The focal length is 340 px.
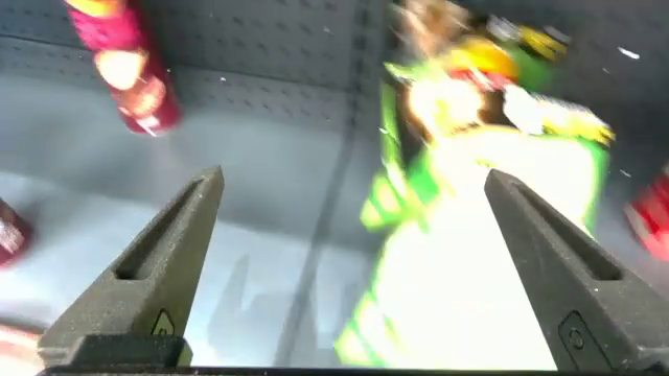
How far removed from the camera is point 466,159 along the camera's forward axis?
20.3cm

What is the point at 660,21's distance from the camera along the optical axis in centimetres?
25.2

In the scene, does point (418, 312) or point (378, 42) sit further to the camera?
point (378, 42)

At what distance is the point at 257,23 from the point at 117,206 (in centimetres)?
22.3

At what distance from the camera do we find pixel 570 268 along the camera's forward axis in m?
0.076

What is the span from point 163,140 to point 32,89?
25.3 cm

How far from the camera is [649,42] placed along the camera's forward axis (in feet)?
0.857

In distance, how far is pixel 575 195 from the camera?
0.203m

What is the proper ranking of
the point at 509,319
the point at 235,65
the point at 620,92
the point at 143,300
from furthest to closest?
the point at 235,65 > the point at 620,92 > the point at 509,319 > the point at 143,300

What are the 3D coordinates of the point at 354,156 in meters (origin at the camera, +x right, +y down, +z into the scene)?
(0.025, -0.035, 0.385)

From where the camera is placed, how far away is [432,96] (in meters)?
0.223

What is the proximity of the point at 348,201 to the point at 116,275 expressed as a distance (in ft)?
0.901

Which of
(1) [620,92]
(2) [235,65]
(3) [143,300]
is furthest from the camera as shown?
(2) [235,65]

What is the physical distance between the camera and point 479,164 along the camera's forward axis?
0.202 meters

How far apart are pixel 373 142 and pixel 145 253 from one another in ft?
1.079

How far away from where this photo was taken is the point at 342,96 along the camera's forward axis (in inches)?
14.27

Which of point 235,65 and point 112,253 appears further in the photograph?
point 235,65

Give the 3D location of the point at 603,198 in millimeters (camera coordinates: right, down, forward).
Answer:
(286, 12, 357)

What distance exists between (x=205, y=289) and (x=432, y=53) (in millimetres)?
247

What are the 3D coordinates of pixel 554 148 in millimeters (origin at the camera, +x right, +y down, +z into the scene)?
(136, -24, 208)

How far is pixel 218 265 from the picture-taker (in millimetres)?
286

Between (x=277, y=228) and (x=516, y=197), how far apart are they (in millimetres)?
242

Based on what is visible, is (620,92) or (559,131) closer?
(559,131)
